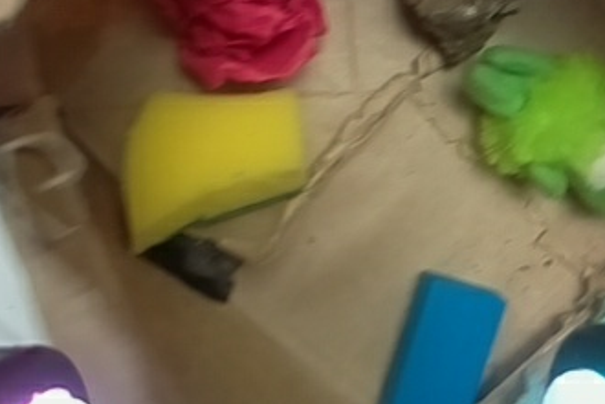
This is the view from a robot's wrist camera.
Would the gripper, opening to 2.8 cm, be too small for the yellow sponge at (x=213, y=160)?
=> yes
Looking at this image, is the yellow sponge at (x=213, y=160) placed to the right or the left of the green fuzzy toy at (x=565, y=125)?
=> left
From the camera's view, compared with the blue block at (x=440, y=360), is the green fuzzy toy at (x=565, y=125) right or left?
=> right
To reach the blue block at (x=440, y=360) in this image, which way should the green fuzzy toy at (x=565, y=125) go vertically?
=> down
